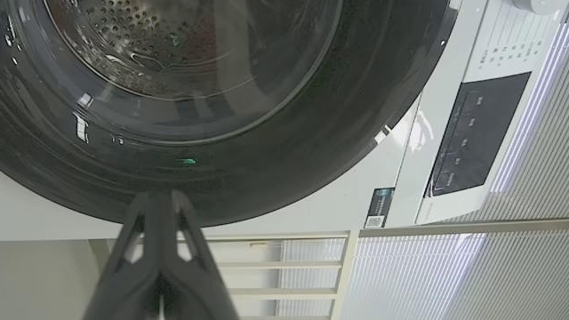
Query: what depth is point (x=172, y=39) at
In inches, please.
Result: around 17.7 in
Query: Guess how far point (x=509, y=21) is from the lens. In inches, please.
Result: around 19.2 in
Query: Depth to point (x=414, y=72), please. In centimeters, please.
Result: around 44.0 cm
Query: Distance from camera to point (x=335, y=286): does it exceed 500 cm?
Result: no
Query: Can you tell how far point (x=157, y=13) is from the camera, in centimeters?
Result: around 43.4 cm
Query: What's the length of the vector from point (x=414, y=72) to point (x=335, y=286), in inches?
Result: around 69.8 in
